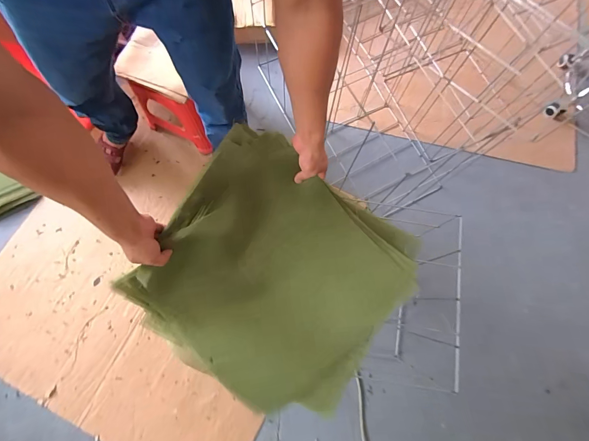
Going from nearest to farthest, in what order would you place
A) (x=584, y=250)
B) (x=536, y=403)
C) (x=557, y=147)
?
(x=536, y=403)
(x=584, y=250)
(x=557, y=147)

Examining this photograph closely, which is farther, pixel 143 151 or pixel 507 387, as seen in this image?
pixel 143 151

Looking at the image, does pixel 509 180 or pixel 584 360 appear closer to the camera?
pixel 584 360

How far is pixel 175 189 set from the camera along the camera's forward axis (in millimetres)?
1190

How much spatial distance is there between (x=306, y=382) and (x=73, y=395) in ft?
2.81

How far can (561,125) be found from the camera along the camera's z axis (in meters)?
1.23

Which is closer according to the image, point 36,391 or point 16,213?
point 36,391

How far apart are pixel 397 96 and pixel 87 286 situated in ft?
4.45

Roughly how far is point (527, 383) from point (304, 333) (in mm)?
870

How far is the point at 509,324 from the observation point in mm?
1055

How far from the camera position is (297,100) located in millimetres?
521

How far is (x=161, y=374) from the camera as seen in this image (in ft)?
3.38

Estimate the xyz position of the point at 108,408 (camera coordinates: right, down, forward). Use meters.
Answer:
(-0.586, 0.593, 0.991)

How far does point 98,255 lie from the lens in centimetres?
112.1

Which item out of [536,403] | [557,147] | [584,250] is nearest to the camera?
[536,403]

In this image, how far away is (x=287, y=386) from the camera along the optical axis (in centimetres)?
61.1

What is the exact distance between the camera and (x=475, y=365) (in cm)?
105.4

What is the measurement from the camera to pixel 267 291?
660 millimetres

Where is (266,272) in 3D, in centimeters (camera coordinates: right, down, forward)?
(-6.0, 11.1, 66.6)

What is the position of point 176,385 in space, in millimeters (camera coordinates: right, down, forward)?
(-381, 535, 1015)

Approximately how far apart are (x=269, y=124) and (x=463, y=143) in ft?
2.53

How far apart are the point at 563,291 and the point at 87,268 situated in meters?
1.62

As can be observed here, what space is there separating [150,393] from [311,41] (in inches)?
43.66
